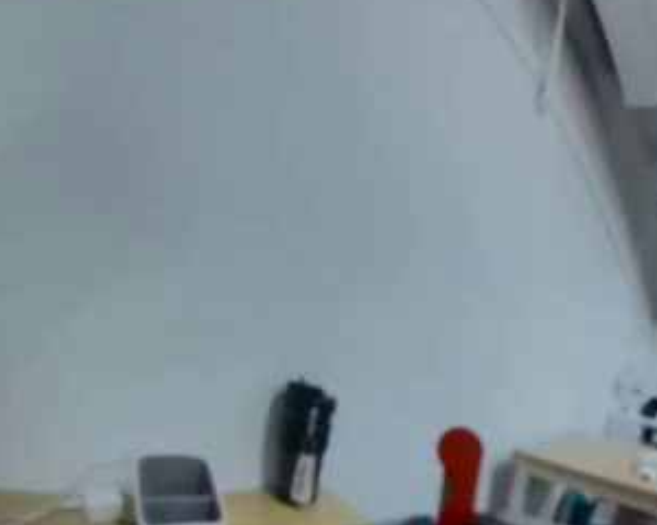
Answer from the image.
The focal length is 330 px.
Quick sanity check: the point at (305,482) more than 80 centimetres out from the camera?
A: No B: Yes
Answer:
A: No
Tell me the distance from the viewpoint to the point at (268,464).
A: 99.4 centimetres B: 199.0 centimetres C: 49.7 centimetres D: 398.3 centimetres
Answer:
C: 49.7 centimetres
Is it the case that the point at (202,298) is closer to the camera than the point at (303,127)?
A: Yes B: No
Answer:
A: Yes
depth of the point at (478,318)
A: 45.0 centimetres B: 83.2 centimetres C: 24.4 centimetres
Answer:
B: 83.2 centimetres
What's the distance from my viewpoint to the point at (592,453)?
A: 50.9 centimetres B: 125.9 centimetres C: 80.1 centimetres
Answer:
C: 80.1 centimetres
Give me the direct distance from the point at (592,453) to the point at (305,482).
A: 17.1 centimetres B: 32.1 centimetres C: 112.6 centimetres D: 60.1 centimetres
Answer:
C: 112.6 centimetres
How far back from the lens is the point at (432,162)?
A: 76.2 centimetres B: 218.6 centimetres C: 153.8 centimetres D: 108.3 centimetres
Answer:
A: 76.2 centimetres
